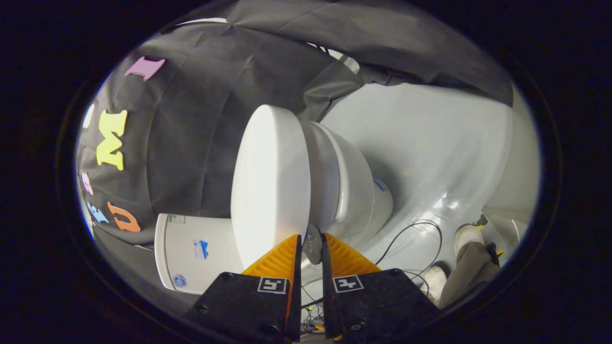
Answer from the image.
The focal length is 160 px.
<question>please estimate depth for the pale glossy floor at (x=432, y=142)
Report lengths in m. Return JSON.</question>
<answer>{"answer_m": 0.361}</answer>
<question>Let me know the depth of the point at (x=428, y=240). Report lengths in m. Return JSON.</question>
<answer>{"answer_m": 0.286}</answer>
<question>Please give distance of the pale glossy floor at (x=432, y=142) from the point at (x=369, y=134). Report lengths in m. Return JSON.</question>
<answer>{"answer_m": 0.263}</answer>
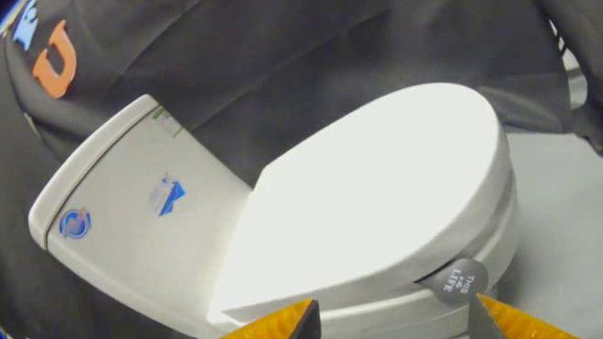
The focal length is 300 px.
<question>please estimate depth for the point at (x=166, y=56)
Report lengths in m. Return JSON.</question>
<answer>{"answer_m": 0.872}</answer>
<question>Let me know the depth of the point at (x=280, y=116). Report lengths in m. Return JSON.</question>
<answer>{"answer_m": 1.031}</answer>
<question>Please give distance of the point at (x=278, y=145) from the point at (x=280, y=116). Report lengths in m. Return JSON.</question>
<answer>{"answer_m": 0.138}</answer>
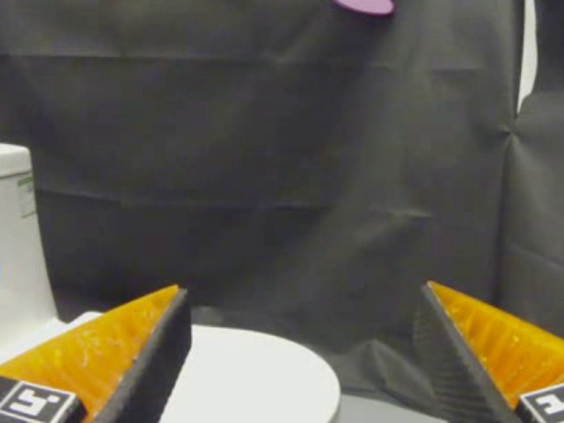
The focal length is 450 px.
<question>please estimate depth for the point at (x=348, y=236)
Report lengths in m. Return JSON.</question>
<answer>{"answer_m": 1.125}</answer>
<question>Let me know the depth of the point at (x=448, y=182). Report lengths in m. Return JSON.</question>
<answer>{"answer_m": 0.976}</answer>
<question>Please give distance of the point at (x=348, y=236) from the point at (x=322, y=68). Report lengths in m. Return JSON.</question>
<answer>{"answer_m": 0.479}</answer>
